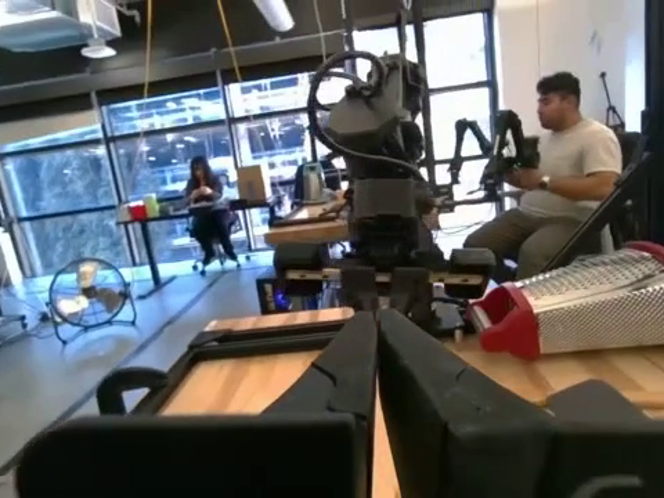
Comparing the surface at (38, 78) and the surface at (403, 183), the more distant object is the surface at (38, 78).
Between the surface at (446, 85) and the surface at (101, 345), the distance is 12 feet.
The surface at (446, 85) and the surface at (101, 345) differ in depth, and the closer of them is the surface at (101, 345).
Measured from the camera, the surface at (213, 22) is 14 feet away.
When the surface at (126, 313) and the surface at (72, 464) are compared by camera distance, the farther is the surface at (126, 313).
